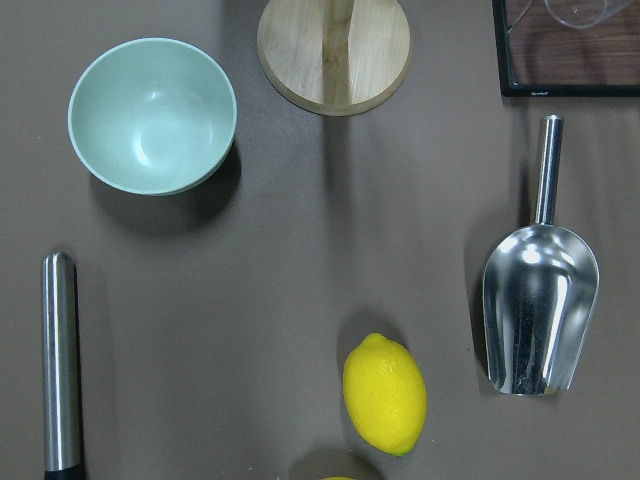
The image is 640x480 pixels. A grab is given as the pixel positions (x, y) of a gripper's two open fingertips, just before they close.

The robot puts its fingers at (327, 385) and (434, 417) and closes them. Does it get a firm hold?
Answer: Yes

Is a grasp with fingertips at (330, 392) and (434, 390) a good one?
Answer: Yes

